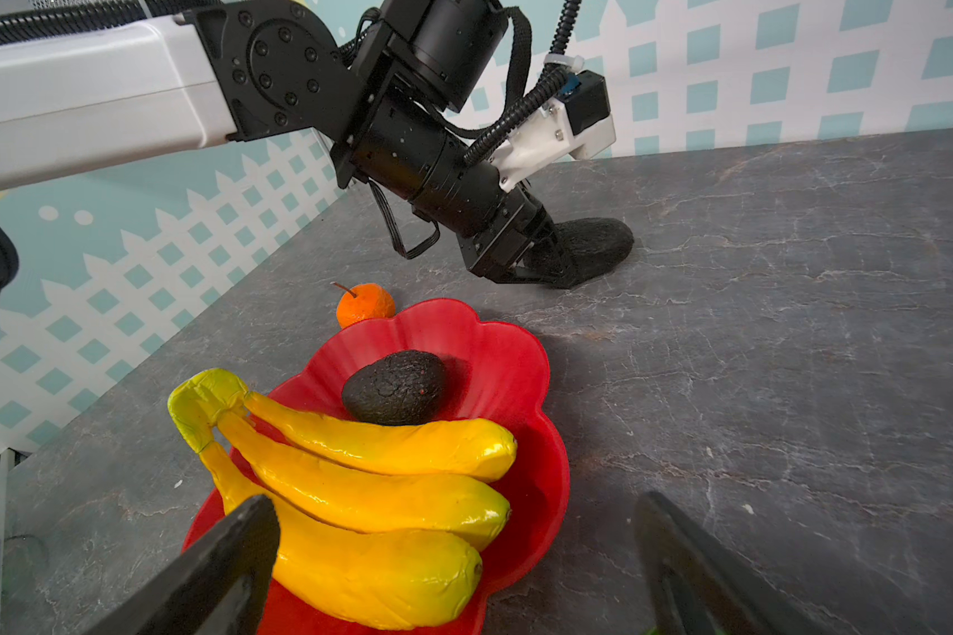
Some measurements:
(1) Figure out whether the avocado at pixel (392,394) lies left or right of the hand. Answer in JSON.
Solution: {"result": "left"}
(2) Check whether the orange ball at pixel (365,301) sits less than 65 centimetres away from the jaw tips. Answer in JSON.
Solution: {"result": true}
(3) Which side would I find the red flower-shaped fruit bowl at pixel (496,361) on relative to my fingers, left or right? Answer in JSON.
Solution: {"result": "right"}
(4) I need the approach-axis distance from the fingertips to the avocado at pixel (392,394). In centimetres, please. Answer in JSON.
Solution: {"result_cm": 16.1}
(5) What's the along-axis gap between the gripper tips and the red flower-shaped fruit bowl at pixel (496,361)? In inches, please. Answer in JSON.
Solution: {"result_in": 6.6}
